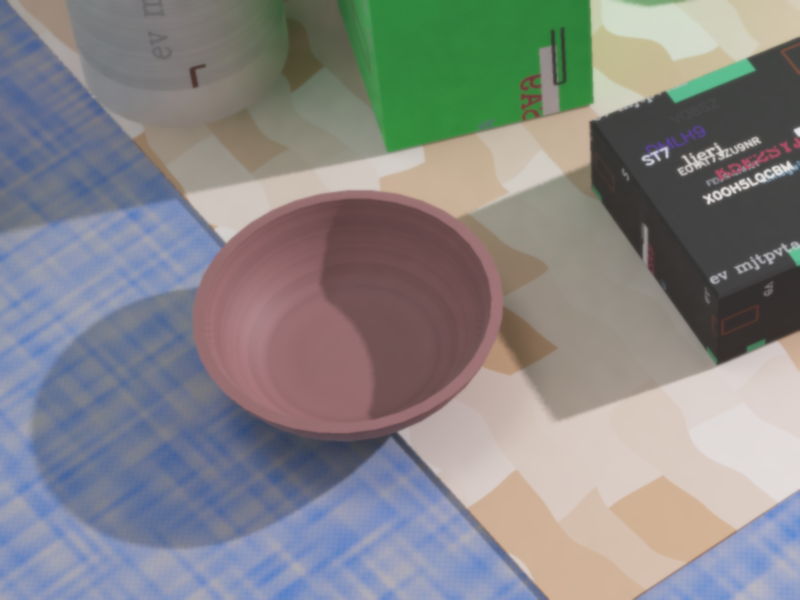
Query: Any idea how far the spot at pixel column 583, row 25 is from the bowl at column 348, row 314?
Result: approx. 10.2 centimetres
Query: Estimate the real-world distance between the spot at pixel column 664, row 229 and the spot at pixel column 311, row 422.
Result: approx. 10.5 centimetres
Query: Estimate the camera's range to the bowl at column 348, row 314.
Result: approx. 71.4 centimetres
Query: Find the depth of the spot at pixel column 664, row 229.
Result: approx. 69.5 centimetres
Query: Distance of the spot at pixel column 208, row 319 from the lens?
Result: approx. 69.5 centimetres
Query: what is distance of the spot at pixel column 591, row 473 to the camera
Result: approx. 68.1 centimetres
